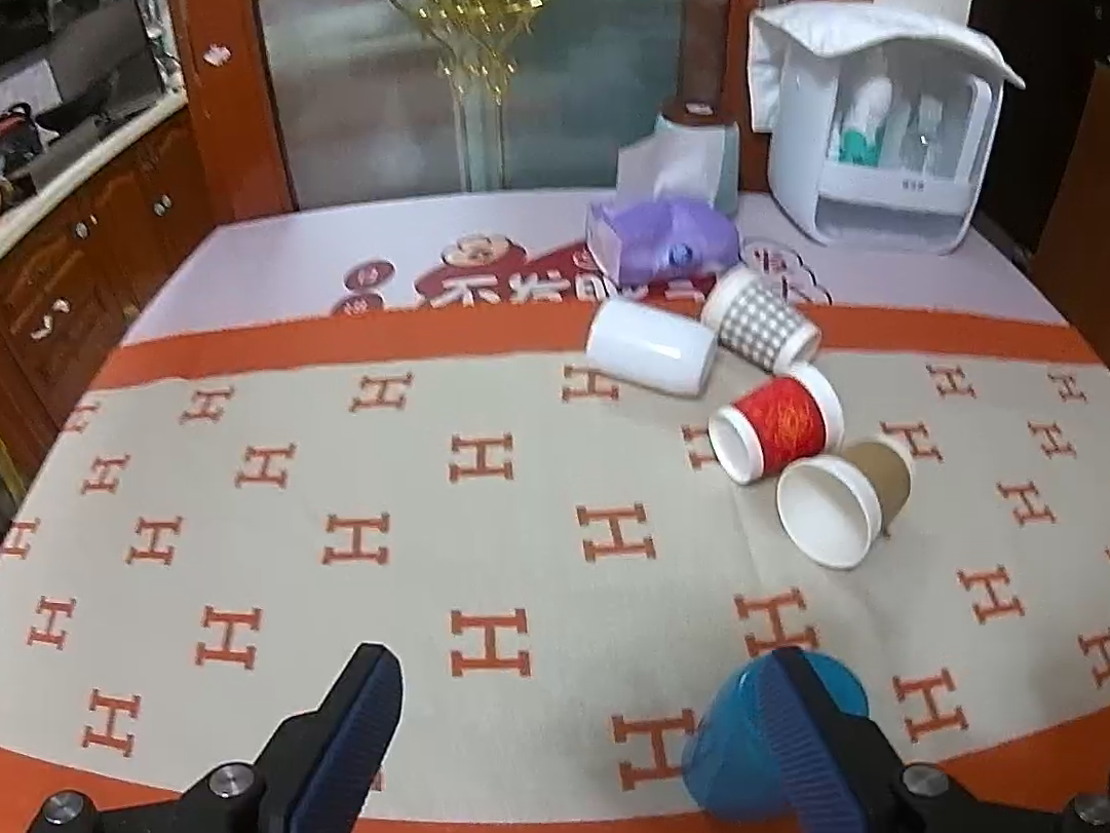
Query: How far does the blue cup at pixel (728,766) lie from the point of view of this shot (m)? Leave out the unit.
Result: 0.274
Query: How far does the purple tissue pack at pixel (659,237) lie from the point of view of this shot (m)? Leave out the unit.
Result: 0.634
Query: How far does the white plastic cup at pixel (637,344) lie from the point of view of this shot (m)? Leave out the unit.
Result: 0.514
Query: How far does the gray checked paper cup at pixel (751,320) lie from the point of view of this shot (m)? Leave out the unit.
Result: 0.533
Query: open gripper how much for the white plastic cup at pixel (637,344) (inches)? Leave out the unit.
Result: 2.6
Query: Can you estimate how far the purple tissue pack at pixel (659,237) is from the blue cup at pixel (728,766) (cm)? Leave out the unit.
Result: 53.5
